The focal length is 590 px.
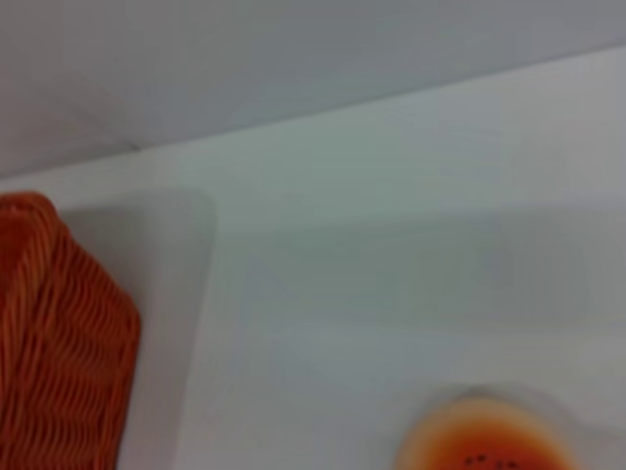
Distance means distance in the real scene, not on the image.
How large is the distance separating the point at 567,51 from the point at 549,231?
11.3cm

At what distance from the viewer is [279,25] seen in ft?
1.089

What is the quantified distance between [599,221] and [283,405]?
202 millimetres

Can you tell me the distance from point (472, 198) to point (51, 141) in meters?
0.338

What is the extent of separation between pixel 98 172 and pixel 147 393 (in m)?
0.209

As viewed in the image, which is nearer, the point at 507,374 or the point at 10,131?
the point at 507,374

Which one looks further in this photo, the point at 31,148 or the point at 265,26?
the point at 31,148

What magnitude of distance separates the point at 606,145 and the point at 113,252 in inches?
14.04

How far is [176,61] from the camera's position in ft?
1.207

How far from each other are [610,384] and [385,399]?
4.38 inches

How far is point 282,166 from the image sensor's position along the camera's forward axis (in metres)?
0.420

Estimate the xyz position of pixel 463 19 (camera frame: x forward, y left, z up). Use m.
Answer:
(0.324, -0.078, 0.118)

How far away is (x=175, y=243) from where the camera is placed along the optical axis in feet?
1.453

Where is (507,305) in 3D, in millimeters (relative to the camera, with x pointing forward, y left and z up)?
(312, -98, -36)

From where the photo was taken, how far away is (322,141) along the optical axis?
1.348 feet

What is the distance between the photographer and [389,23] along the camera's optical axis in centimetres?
32.8

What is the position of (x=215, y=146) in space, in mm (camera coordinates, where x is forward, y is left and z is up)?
(458, 80, 70)

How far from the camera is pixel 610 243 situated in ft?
0.983

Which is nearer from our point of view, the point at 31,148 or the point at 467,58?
the point at 467,58

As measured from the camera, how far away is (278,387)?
358 mm

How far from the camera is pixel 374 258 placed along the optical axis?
358 mm
